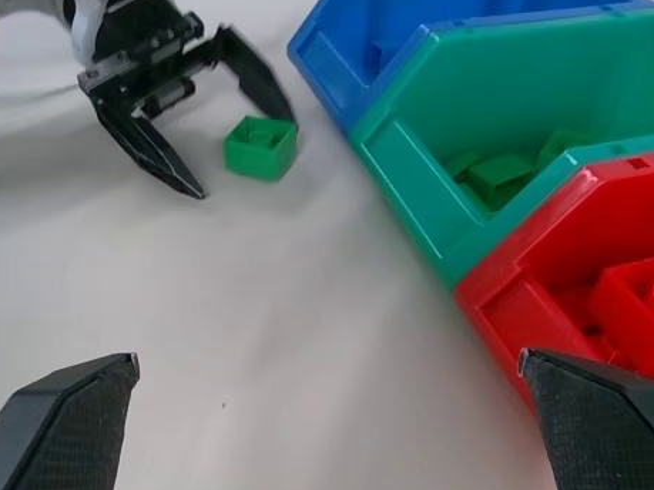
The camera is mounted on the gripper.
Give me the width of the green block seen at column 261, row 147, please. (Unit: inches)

Around 1.6 in.

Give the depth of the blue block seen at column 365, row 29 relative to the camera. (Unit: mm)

Around 353 mm.

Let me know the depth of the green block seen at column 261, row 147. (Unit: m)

Around 0.298 m.

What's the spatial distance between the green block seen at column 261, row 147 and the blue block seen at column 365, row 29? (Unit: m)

Around 0.123 m.

